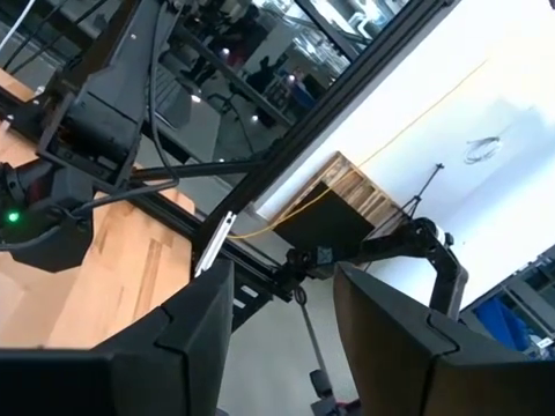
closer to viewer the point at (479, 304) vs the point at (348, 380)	the point at (348, 380)
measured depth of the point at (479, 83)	3.10 meters
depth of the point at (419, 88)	3.16 meters
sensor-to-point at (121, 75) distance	0.36 meters
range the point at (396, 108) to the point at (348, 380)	2.23 meters
